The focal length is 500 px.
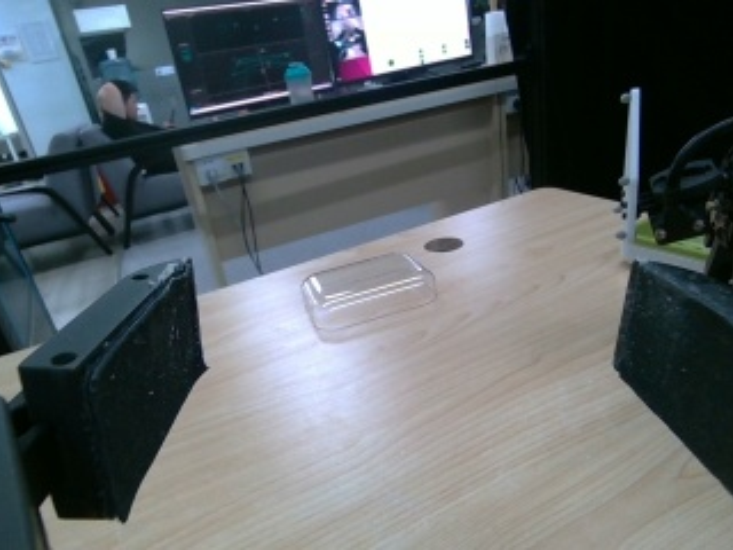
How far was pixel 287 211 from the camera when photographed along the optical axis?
1469 millimetres

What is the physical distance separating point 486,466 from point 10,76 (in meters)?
4.455

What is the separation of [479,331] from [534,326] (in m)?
0.048

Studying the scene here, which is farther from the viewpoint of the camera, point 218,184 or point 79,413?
point 218,184

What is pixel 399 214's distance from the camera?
1.601 m

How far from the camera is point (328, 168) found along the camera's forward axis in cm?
145.7

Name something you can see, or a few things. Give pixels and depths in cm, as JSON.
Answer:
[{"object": "lid", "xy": [369, 294], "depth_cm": 54.0}]

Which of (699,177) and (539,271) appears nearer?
(699,177)

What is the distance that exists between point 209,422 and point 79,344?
36.0cm

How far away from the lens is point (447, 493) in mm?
298

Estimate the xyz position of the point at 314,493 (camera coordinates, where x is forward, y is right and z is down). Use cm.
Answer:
(31.6, -3.3, 14.0)

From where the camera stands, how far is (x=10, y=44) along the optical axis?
347.6 cm

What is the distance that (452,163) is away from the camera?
1607 mm

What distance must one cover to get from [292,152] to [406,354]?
1.071 metres

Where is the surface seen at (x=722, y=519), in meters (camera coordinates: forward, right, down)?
(0.254, 0.181, 0.124)

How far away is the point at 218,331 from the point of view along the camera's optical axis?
1.774ft

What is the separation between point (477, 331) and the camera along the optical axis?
0.452 m

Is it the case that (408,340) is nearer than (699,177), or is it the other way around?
(699,177)
